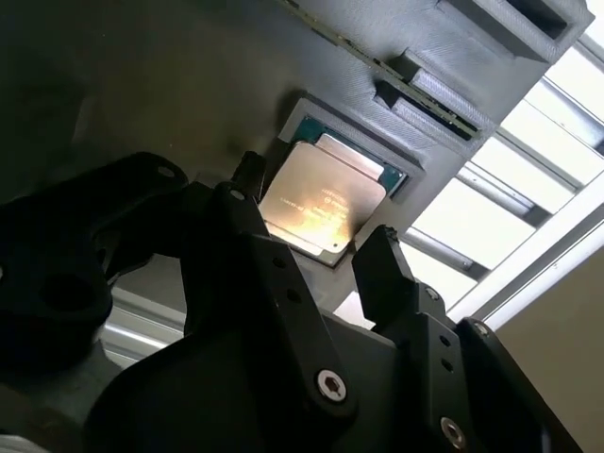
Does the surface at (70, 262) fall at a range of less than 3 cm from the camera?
no

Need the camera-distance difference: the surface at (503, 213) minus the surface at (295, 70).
It's 4.2 cm deeper.

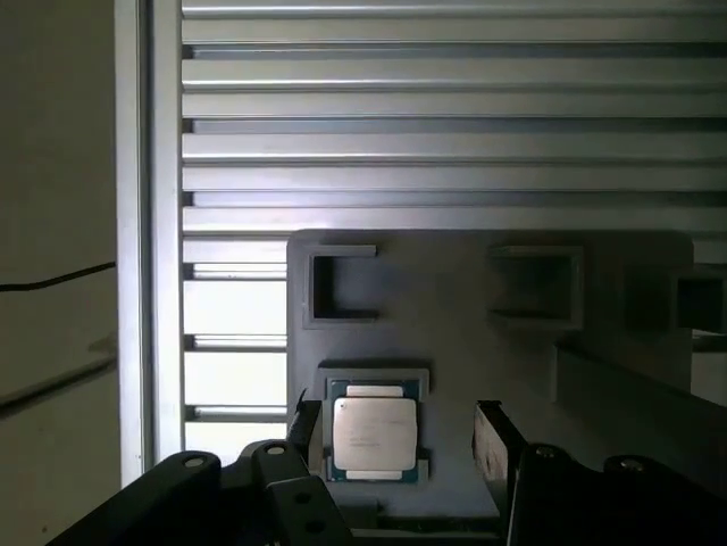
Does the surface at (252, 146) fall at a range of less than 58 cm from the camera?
yes

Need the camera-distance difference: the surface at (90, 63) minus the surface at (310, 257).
It's 85.7 cm deeper.

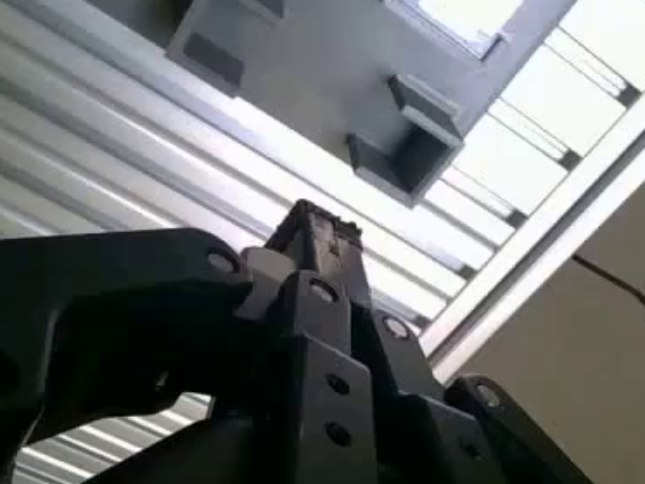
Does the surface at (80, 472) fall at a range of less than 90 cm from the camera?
yes

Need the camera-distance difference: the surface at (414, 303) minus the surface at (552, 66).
It's 6.3 cm deeper.

